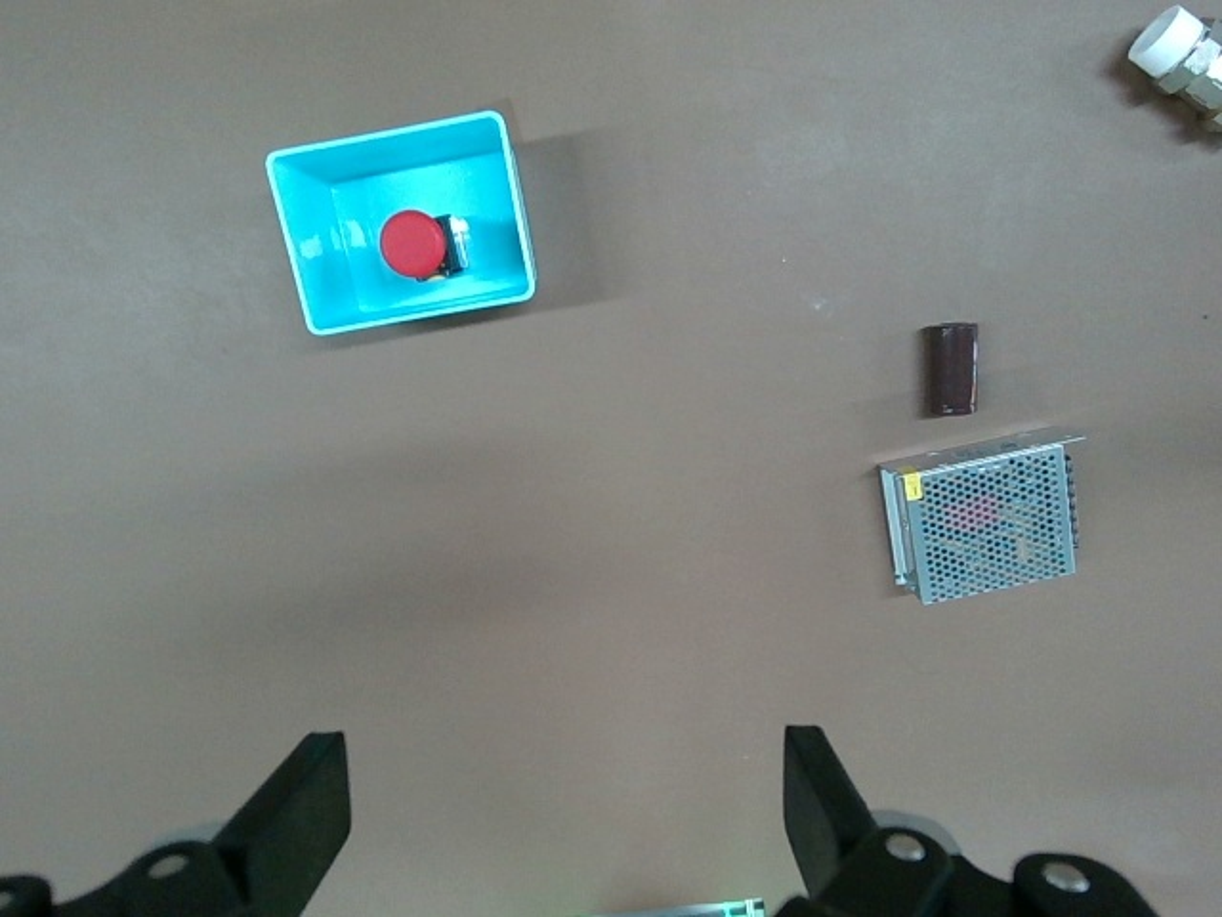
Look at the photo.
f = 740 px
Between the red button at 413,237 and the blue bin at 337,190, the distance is 10.9 centimeters.
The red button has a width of 3.9 centimeters.
